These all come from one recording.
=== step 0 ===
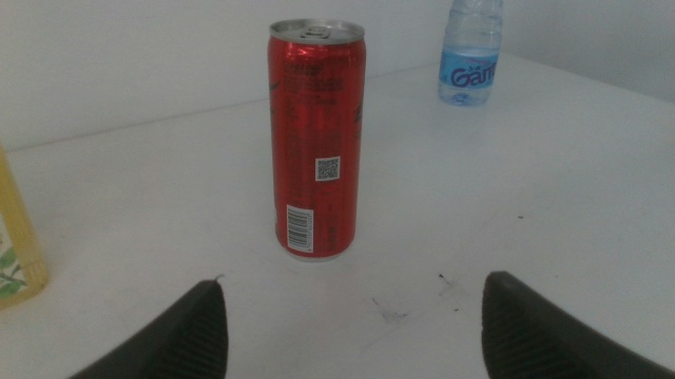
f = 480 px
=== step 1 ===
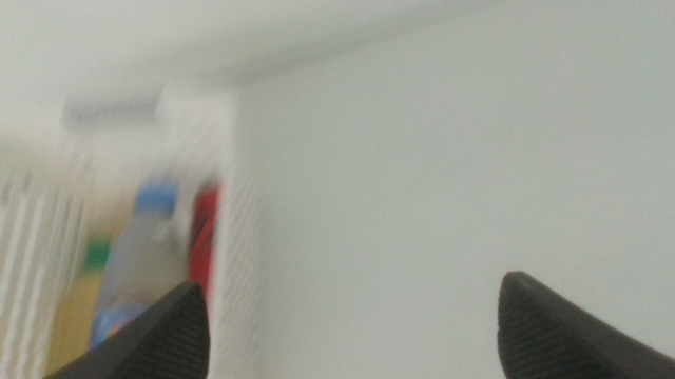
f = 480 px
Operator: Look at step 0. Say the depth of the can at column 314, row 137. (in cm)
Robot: 27.7 cm
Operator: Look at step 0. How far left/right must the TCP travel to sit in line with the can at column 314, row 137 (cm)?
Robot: left: 1.7 cm
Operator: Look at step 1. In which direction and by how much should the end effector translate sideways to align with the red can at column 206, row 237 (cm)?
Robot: left: 11.9 cm
